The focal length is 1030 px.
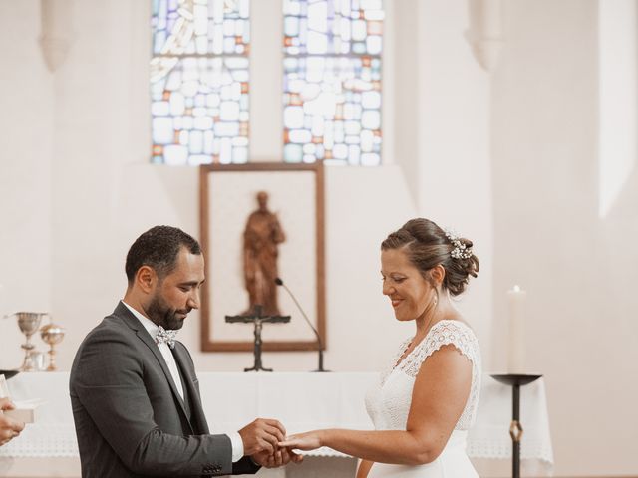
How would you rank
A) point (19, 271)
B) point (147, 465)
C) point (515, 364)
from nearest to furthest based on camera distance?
point (147, 465), point (515, 364), point (19, 271)

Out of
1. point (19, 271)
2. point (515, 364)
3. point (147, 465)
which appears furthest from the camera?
point (19, 271)

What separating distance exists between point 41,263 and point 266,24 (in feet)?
10.3

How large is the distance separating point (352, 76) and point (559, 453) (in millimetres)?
4091

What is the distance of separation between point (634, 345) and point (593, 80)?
2.46 meters

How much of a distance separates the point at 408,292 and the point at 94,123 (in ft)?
22.3

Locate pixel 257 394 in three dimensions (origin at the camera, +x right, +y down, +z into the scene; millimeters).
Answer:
(-315, 802, 5285)

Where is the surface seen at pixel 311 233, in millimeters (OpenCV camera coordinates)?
(-70, -51, 9586)

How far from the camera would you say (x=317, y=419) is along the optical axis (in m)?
5.27

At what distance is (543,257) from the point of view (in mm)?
9406

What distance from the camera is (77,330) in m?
9.42

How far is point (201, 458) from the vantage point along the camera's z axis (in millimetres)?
3039

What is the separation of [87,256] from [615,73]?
516 centimetres

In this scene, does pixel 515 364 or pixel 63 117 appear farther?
pixel 63 117

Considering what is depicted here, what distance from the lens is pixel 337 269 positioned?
9.59 meters

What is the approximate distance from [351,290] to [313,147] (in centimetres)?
149

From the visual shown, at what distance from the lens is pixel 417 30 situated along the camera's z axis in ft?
32.0

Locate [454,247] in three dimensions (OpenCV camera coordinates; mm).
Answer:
(461, 29, 3506)

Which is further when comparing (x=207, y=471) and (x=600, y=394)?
(x=600, y=394)

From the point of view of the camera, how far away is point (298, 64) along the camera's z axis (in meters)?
10.1

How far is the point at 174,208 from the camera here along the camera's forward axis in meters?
9.66

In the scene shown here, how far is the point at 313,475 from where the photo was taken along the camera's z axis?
532cm
